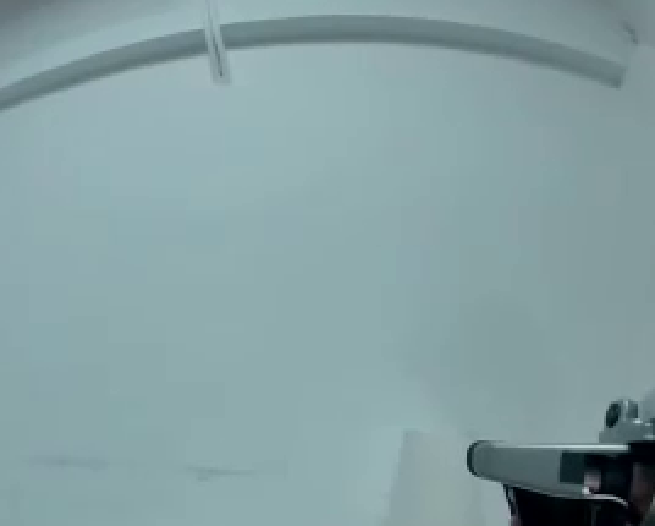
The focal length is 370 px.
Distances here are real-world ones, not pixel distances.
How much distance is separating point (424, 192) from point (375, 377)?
0.42 m

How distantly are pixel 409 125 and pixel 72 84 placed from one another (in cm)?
93.2

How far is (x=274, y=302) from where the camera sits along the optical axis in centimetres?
74.9

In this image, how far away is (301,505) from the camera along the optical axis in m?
0.60

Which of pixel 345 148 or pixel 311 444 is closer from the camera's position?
pixel 311 444

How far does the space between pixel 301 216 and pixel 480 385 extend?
482 millimetres

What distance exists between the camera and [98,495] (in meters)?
0.53

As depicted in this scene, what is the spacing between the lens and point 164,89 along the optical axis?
96.5 centimetres

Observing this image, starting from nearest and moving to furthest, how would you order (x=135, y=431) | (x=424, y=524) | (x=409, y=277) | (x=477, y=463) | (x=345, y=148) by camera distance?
(x=477, y=463) → (x=424, y=524) → (x=135, y=431) → (x=409, y=277) → (x=345, y=148)

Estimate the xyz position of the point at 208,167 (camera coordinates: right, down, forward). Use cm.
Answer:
(-25.4, -22.9, 86.5)

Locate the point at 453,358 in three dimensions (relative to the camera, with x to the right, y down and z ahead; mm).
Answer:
(249, 169, 757)

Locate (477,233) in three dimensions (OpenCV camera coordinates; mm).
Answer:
(319, -71, 876)

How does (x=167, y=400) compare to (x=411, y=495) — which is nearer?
(x=411, y=495)

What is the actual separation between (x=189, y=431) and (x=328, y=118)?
2.554 feet

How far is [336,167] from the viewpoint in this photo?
35.25 inches

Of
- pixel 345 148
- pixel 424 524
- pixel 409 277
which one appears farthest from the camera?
pixel 345 148

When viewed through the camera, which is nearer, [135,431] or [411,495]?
[411,495]

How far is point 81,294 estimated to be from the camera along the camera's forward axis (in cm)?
70.2

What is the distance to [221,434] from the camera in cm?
62.8

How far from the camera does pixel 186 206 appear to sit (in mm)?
816

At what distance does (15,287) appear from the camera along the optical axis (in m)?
0.69

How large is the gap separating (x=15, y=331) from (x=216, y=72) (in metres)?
0.85

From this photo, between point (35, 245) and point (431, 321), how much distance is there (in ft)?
2.98
